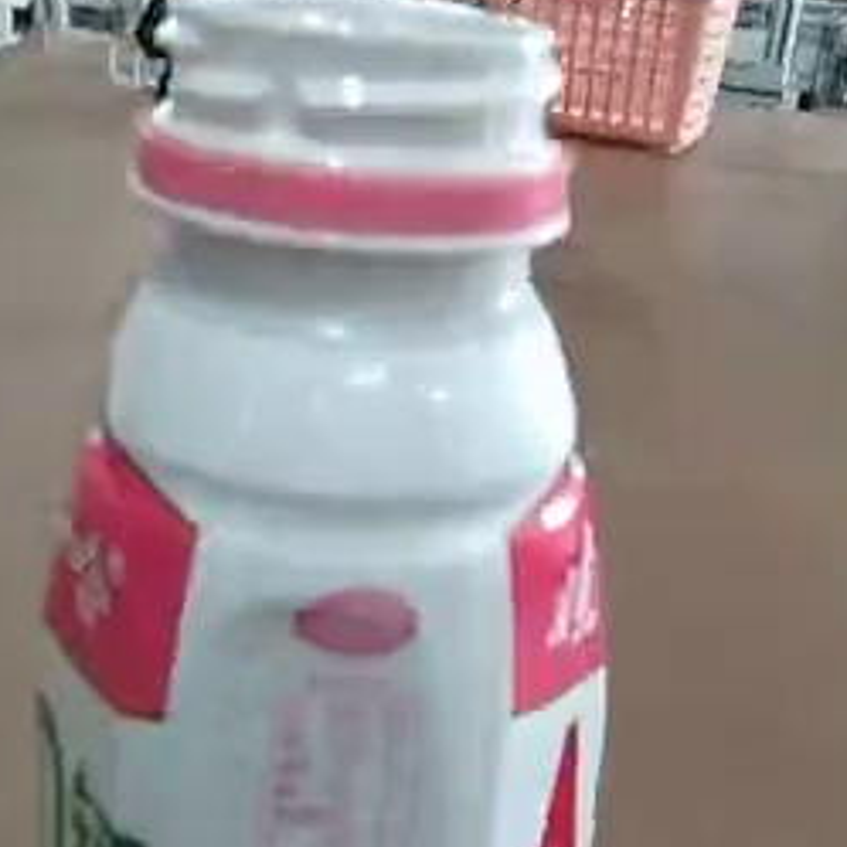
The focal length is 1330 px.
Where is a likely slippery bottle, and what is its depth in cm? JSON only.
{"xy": [321, 709], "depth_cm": 12.1}
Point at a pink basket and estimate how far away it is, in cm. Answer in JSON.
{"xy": [637, 35], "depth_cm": 136.0}
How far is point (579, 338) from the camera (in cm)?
73.0
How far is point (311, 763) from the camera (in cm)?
12.3
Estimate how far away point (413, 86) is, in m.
0.11
